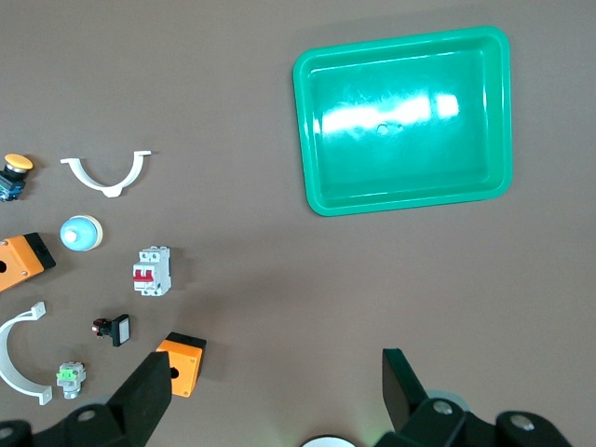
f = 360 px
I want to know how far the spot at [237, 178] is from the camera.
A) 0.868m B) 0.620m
B
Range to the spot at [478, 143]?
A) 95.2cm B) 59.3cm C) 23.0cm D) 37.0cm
B
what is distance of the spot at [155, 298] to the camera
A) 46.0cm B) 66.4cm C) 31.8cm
B
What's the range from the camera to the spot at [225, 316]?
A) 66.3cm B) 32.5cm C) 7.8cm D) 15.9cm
A
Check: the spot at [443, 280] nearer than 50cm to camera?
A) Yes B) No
B
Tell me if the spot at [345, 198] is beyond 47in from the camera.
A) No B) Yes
A
